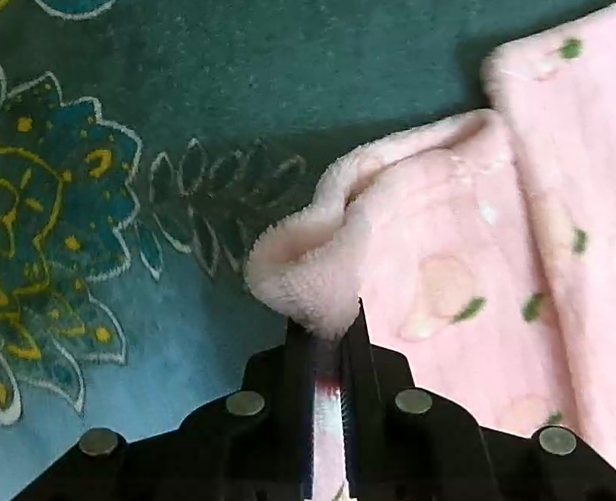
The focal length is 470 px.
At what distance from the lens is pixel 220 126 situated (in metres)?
0.184

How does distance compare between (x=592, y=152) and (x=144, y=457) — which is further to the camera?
(x=592, y=152)

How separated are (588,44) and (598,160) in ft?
0.200

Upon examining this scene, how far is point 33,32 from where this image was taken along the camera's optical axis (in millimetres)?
162

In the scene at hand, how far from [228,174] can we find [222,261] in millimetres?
36

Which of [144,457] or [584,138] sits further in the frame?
[584,138]

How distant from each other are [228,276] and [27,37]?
13.9cm

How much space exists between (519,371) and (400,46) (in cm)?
17.1

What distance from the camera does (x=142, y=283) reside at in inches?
7.41

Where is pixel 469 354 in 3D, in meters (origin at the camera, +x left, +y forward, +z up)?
(-0.076, 0.211, -0.051)

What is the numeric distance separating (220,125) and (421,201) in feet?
0.293

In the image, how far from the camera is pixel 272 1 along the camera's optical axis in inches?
7.04

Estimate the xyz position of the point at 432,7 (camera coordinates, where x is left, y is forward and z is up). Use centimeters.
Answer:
(-5.8, 18.9, 11.1)

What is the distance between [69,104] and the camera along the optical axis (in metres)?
0.171

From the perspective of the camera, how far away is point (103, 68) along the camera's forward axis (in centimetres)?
17.1

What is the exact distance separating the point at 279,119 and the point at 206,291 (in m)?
0.078

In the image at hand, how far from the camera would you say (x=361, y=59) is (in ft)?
0.618

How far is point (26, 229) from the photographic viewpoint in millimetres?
175

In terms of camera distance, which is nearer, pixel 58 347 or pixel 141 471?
pixel 141 471

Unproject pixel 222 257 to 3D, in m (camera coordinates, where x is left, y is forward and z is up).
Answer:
(0.035, 0.192, -0.003)

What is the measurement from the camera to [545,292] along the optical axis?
0.213 meters
